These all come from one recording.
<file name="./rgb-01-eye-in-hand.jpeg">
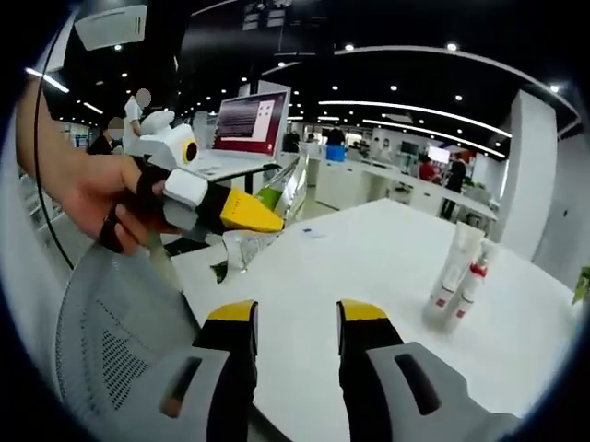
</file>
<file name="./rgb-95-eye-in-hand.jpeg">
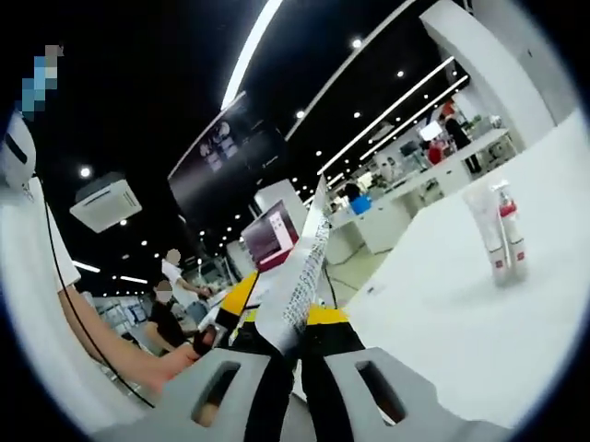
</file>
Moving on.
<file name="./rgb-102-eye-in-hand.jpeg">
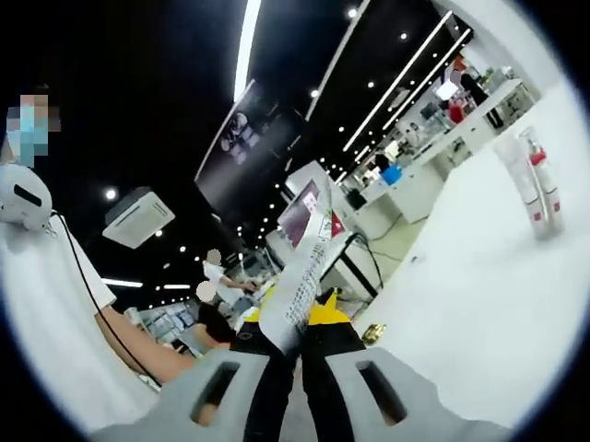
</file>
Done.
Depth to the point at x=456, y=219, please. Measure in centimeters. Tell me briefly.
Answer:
About 46.4 cm.
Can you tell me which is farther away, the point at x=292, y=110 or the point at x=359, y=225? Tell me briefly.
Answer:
The point at x=359, y=225 is further away.
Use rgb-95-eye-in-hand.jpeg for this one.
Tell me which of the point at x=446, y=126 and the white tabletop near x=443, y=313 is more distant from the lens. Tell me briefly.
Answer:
the point at x=446, y=126
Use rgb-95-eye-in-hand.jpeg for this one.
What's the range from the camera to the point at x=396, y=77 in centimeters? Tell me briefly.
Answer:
It's roughly 289.9 cm from the lens.
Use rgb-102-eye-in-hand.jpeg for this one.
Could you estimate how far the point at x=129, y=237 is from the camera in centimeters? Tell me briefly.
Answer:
It's 198.8 cm away.
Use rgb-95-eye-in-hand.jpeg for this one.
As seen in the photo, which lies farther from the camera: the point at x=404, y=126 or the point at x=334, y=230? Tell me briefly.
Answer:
the point at x=404, y=126
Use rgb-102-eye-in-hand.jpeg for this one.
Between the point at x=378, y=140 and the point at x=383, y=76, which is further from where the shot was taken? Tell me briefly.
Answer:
The point at x=378, y=140.
